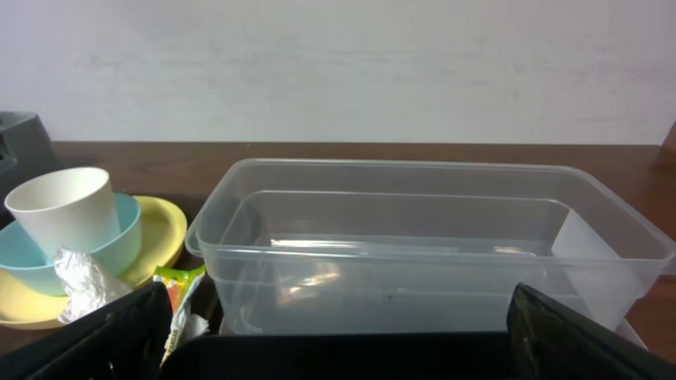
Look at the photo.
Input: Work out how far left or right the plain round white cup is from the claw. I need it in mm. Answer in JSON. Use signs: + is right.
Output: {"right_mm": -234}
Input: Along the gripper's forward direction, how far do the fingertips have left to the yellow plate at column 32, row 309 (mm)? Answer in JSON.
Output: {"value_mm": 148}
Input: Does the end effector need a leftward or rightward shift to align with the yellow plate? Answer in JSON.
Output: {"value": "left"}
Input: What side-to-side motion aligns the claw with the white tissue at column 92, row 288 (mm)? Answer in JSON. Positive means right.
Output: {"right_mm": -177}
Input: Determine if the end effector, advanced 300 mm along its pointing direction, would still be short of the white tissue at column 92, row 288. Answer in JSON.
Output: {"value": false}
